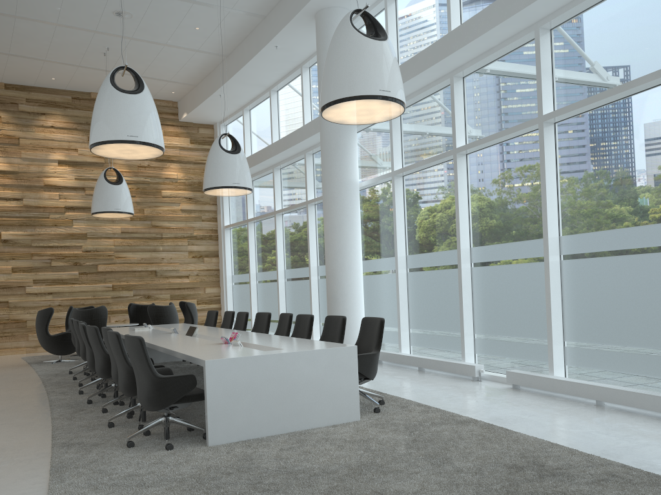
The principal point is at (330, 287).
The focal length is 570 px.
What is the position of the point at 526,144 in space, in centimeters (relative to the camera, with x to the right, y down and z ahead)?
(242, -176, 706)

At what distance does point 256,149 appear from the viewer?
580 inches

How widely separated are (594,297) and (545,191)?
1.33 metres

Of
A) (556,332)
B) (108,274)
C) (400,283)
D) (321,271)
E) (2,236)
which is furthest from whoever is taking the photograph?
(108,274)

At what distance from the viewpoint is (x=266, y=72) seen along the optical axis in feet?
41.6

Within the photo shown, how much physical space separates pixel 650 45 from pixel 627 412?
355 cm

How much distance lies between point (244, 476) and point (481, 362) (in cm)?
480

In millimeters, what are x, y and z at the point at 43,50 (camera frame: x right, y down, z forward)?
(-6196, -5114, 12361)

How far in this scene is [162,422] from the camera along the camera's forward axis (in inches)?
199

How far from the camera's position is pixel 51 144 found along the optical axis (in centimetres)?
1455

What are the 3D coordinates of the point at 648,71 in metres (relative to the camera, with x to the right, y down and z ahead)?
(3.09, -2.10, 5.56)

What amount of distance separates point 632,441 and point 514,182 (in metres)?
3.76

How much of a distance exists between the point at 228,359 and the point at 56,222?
38.0 ft

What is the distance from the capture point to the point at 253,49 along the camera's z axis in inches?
466

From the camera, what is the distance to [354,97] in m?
5.44

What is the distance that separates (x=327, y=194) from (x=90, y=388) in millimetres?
4877

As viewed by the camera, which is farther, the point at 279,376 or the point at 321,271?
the point at 321,271

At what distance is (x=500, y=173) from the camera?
295 inches

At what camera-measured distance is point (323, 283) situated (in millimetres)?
12061

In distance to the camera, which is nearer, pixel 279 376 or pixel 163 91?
pixel 279 376

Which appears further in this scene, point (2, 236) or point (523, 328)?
point (2, 236)

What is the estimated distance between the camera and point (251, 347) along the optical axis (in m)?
6.17

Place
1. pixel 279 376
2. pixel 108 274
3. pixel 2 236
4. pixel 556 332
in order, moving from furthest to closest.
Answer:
pixel 108 274, pixel 2 236, pixel 556 332, pixel 279 376
